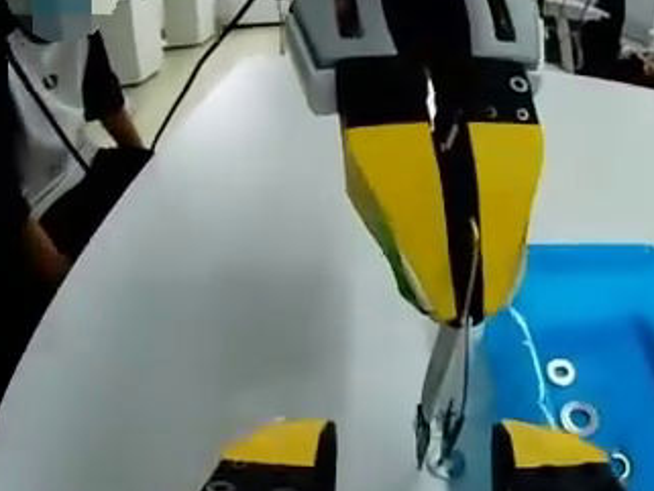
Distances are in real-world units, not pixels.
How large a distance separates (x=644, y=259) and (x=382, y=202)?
0.572 ft

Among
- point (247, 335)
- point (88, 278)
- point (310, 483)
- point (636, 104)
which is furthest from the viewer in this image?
point (636, 104)

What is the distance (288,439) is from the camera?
98mm

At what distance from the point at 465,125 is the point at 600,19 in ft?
7.60

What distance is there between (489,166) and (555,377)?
137 millimetres

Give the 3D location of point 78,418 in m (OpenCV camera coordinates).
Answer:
(-0.131, 0.086, 0.181)

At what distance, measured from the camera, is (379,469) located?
161 mm

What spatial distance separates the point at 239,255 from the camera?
10.67 inches

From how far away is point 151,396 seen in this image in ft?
0.63

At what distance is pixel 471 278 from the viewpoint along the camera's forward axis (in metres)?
0.09

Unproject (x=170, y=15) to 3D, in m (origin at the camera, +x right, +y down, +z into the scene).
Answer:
(-1.561, -2.071, 3.423)

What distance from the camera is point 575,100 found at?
0.48 meters

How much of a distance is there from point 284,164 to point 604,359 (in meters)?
0.28

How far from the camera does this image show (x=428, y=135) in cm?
9.7

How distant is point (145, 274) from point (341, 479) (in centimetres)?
17.6

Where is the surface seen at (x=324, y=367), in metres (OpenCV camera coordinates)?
(-0.002, 0.059, 0.204)

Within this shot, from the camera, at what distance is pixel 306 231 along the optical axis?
0.941 feet

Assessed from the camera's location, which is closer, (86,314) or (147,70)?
(86,314)

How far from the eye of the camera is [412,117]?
98mm

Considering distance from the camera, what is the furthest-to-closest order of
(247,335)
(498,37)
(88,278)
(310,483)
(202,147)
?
(202,147) > (88,278) > (247,335) > (498,37) > (310,483)

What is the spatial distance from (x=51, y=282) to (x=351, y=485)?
66.3 cm

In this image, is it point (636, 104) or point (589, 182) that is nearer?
point (589, 182)

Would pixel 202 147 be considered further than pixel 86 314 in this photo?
Yes
